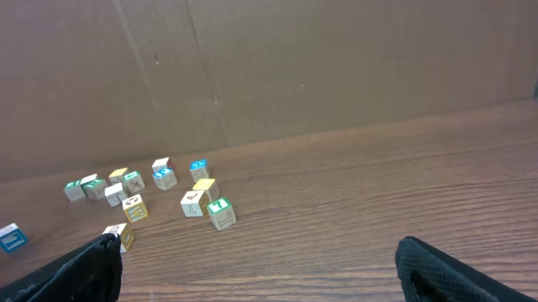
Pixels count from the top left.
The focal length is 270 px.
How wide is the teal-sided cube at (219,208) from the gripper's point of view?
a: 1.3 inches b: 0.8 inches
a: 1.3 inches
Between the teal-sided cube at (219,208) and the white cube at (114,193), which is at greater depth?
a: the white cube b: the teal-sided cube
a: the white cube
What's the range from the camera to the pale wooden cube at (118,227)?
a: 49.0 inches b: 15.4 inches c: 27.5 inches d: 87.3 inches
b: 15.4 inches
